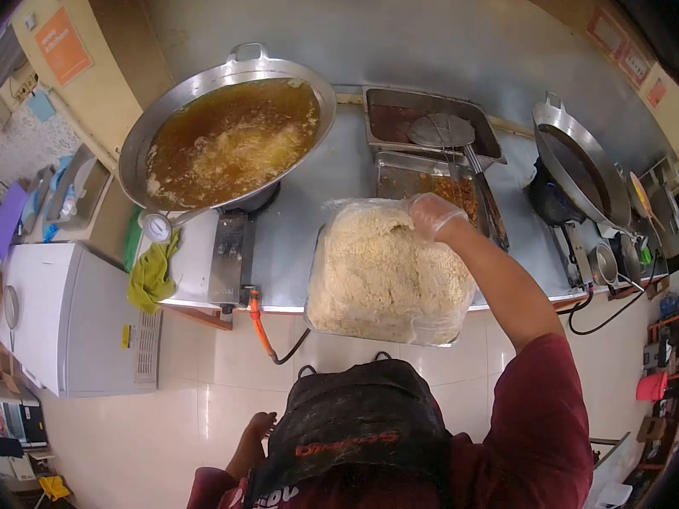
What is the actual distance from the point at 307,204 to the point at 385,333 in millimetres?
429

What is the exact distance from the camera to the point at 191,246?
26.89 inches

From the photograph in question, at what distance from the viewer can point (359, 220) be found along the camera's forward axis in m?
0.53

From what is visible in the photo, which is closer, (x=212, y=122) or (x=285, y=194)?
(x=212, y=122)

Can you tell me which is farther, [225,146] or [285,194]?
[285,194]

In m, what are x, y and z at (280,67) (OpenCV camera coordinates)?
(-0.170, -0.552, 0.611)

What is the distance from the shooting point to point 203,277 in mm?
638

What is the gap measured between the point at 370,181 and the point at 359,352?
110.0 centimetres

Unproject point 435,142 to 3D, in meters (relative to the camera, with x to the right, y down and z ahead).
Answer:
(0.337, -0.390, 0.812)

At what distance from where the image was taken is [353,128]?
2.990ft

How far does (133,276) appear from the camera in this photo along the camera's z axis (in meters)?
0.61

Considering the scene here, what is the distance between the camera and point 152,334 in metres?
1.05

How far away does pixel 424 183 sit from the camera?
0.80 metres

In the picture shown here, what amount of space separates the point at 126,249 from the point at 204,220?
0.69m

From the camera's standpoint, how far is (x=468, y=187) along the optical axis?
79.0 centimetres

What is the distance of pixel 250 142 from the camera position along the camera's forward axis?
1.706 feet

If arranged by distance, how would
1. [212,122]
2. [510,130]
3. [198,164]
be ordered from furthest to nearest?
[510,130]
[212,122]
[198,164]

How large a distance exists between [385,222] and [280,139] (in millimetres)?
291

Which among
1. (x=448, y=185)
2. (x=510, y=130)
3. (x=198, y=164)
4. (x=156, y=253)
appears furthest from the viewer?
(x=510, y=130)

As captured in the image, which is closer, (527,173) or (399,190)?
(399,190)

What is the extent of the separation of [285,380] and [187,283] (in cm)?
99.3

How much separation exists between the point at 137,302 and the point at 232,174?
49.1 cm

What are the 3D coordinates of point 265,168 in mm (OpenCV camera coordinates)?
(-150, -175, 499)
